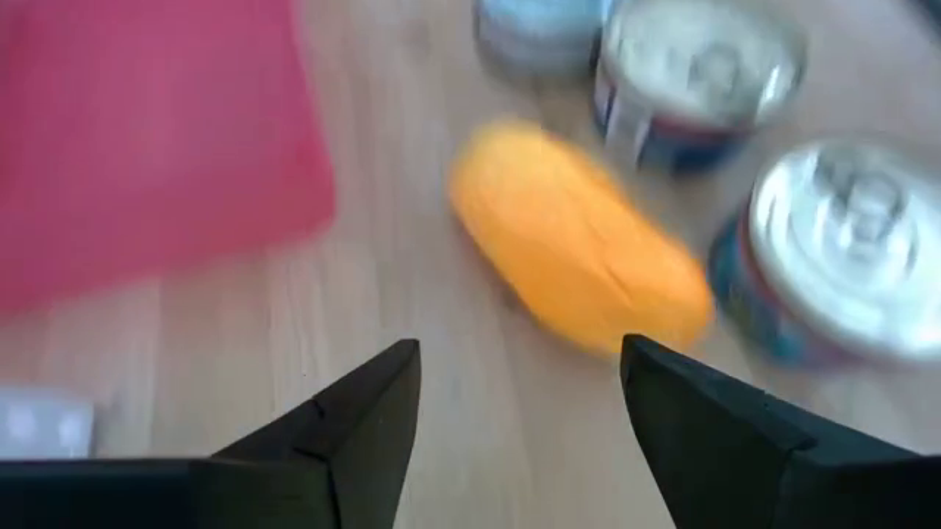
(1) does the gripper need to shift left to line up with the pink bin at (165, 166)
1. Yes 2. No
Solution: 1.
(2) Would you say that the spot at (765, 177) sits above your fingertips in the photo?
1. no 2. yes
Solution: 2.
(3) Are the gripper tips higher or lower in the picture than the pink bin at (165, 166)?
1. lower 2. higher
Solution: 1.
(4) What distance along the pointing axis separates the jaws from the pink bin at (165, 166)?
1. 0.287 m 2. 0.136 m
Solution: 2.
